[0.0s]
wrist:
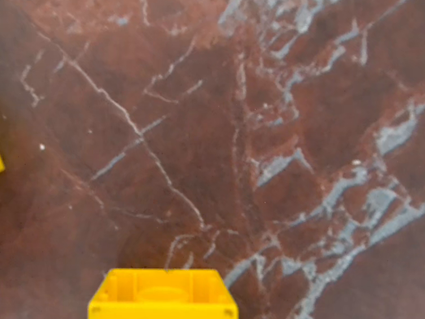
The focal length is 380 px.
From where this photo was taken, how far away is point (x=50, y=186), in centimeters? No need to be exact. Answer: about 11 centimetres
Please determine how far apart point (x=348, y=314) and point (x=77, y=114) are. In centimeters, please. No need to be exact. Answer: about 10 centimetres
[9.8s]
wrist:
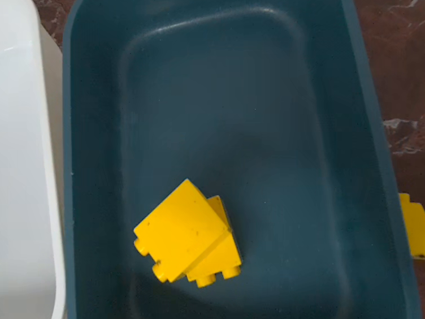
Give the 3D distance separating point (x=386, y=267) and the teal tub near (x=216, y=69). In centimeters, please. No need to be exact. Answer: about 16 centimetres
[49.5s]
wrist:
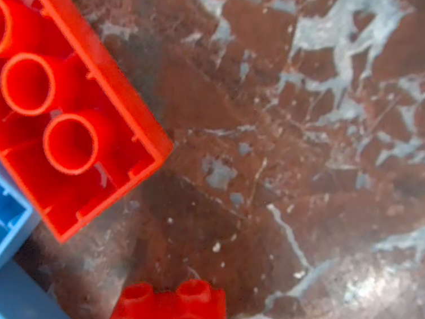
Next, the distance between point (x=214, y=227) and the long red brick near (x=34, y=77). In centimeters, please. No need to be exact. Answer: about 6 centimetres
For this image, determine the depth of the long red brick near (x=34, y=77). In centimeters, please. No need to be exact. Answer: about 8 centimetres
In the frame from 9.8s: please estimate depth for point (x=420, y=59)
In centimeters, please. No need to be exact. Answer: about 27 centimetres
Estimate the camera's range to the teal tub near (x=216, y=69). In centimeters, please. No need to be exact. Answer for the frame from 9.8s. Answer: about 28 centimetres
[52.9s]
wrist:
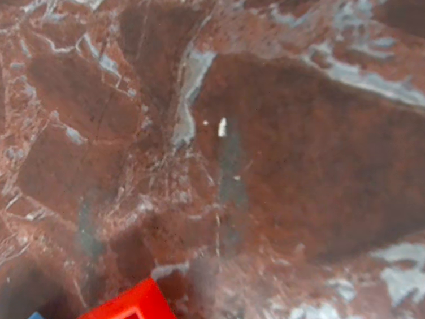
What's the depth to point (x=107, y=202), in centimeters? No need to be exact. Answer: about 13 centimetres
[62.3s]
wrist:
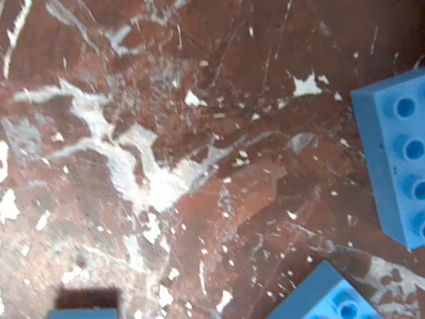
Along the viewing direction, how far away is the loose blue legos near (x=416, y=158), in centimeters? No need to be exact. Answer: about 16 centimetres
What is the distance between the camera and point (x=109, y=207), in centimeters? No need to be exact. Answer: about 17 centimetres
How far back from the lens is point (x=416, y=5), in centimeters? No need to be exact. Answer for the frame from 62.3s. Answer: about 18 centimetres
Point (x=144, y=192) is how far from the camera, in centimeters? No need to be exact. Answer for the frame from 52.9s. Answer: about 13 centimetres
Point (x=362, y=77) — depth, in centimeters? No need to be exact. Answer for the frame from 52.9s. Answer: about 12 centimetres
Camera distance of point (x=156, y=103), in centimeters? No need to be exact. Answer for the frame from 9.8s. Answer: about 28 centimetres
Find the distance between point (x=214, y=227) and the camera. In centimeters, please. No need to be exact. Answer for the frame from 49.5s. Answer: about 11 centimetres
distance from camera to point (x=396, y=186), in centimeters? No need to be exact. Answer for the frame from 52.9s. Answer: about 12 centimetres
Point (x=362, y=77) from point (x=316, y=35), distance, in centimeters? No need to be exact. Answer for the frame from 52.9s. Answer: about 2 centimetres
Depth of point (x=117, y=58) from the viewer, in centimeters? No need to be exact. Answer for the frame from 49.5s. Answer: about 10 centimetres
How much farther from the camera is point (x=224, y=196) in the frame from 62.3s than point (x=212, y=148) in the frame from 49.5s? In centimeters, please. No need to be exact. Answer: 7 centimetres
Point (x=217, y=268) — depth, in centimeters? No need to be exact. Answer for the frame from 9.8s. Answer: about 22 centimetres
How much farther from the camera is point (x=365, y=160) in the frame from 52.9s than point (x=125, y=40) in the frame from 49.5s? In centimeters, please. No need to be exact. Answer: 2 centimetres
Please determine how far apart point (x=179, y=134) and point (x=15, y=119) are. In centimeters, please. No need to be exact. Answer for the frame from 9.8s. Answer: about 14 centimetres
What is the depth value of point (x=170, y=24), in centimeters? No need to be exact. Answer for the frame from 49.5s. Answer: about 10 centimetres
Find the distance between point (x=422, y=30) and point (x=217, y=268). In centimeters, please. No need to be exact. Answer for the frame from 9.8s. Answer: about 20 centimetres
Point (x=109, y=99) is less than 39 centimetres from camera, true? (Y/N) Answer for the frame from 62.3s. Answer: Y
